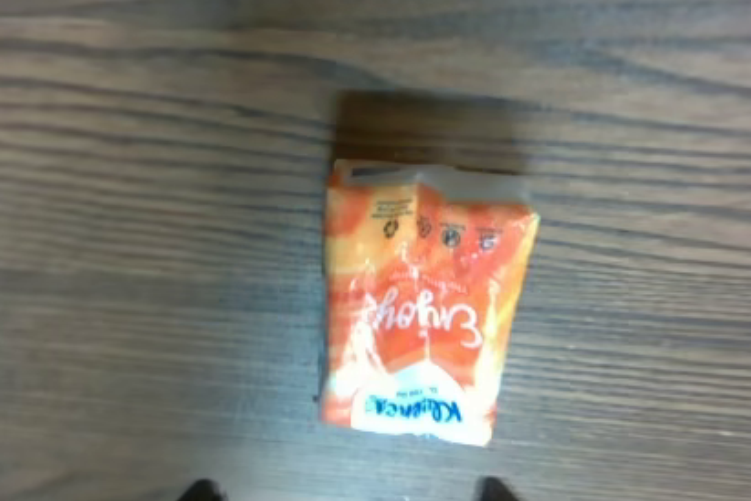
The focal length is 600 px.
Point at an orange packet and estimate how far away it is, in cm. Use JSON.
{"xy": [432, 225], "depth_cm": 13.9}
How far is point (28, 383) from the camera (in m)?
0.212
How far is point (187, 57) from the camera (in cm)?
15.1
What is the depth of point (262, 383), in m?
0.203
